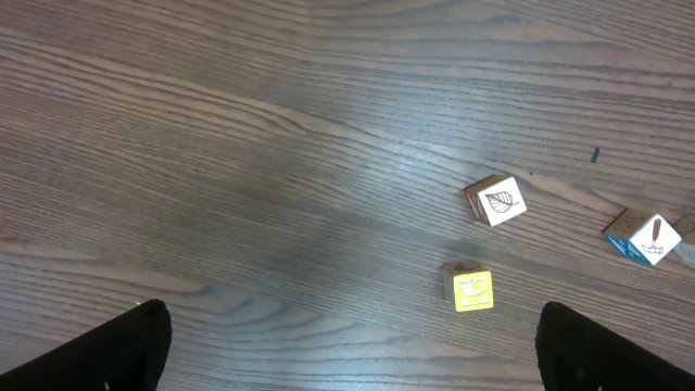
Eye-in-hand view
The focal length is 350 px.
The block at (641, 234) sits 291 mm from the gripper's fingertips.
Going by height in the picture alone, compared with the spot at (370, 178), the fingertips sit lower.
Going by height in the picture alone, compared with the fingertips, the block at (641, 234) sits higher.
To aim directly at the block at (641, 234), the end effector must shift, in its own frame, down.
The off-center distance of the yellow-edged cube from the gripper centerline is 92 mm right.
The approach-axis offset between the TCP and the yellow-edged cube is 147 mm.
